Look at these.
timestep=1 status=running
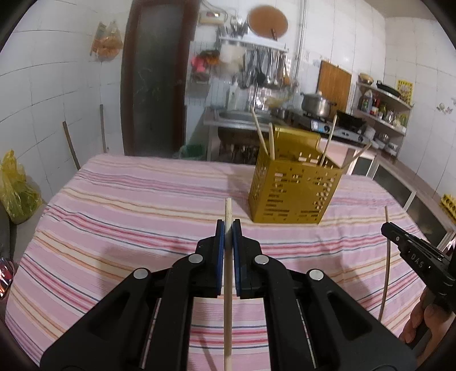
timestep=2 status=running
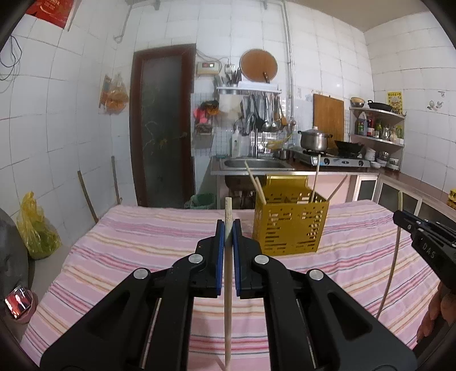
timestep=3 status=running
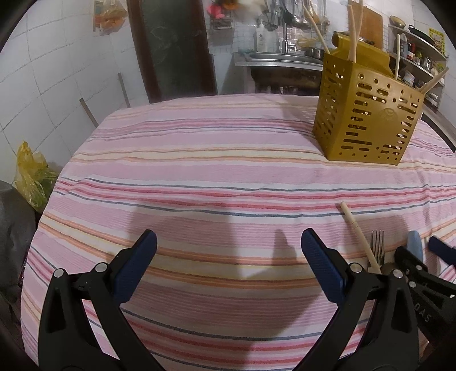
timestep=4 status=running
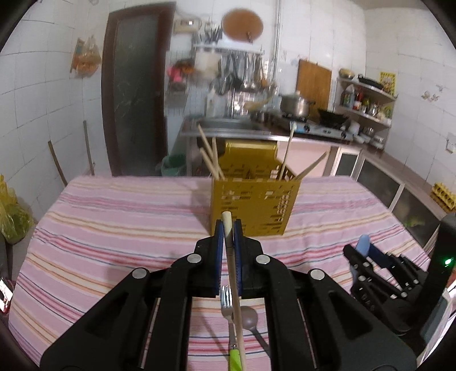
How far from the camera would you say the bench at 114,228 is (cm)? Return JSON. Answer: {"value_cm": 30.2}
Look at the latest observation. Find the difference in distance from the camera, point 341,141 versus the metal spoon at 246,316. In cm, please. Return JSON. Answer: {"value_cm": 103.9}
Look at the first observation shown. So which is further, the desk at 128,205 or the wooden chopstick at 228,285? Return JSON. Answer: {"value": "desk"}
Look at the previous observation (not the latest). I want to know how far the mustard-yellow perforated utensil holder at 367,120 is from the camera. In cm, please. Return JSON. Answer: {"value_cm": 15.0}
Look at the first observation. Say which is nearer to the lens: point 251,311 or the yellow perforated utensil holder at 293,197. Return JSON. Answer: {"value": "point 251,311"}
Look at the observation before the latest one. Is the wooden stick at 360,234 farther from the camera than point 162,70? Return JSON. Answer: {"value": false}
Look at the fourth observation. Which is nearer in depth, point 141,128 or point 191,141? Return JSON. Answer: {"value": "point 191,141"}
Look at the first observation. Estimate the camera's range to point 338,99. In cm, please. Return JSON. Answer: {"value_cm": 142.8}
